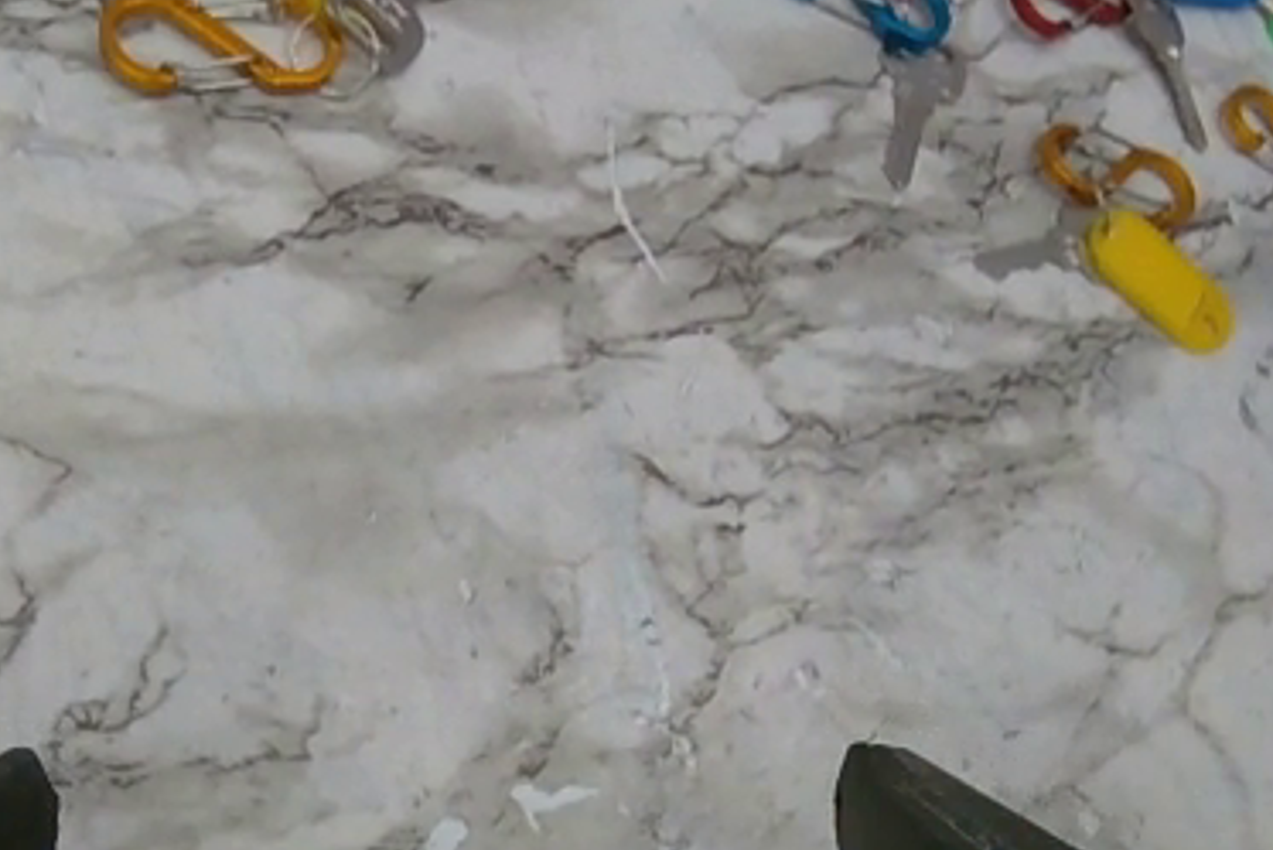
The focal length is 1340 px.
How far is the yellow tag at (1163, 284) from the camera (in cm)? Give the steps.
Physical size ≈ 4.9 cm
Edge pixels: (1094, 222), (1223, 339)
Apparent size = √((1223 - 1094)² + (339 - 222)²) = 174 px
Depth = focal length · physical size / apparent size = 1340 · 4.9 / 174 = 37.7 cm
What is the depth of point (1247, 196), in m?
0.38
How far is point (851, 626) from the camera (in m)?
0.30
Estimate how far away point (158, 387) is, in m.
0.26
